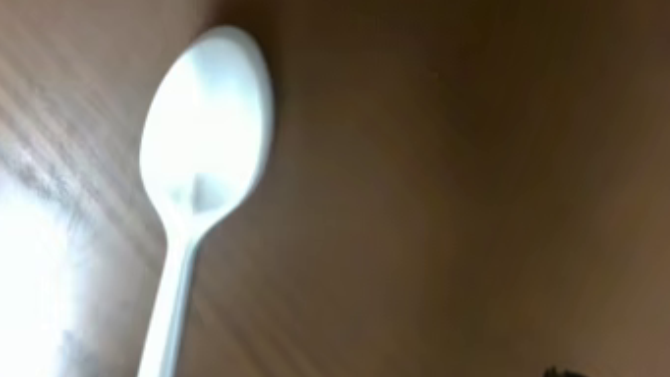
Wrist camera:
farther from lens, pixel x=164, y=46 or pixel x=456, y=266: pixel x=456, y=266
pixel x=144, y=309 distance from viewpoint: 8.3 in
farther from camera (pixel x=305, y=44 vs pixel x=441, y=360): pixel x=441, y=360
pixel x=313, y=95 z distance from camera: 8.0 in
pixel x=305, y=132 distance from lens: 8.1 in
